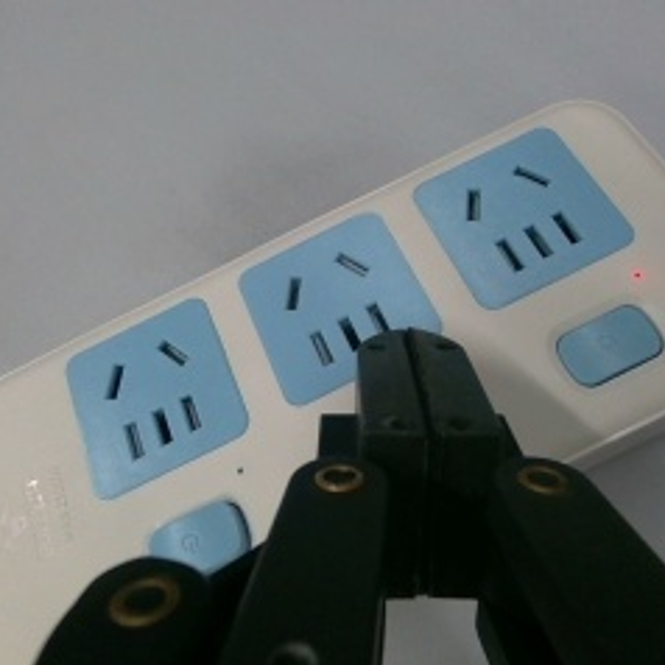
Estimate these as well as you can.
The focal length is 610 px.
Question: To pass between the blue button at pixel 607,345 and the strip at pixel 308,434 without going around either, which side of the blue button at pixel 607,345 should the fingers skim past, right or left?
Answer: left

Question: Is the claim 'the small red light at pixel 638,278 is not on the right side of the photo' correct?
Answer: no

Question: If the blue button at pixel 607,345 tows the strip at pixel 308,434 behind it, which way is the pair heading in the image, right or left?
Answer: right

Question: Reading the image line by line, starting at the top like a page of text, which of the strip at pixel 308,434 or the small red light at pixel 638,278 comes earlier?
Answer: the small red light

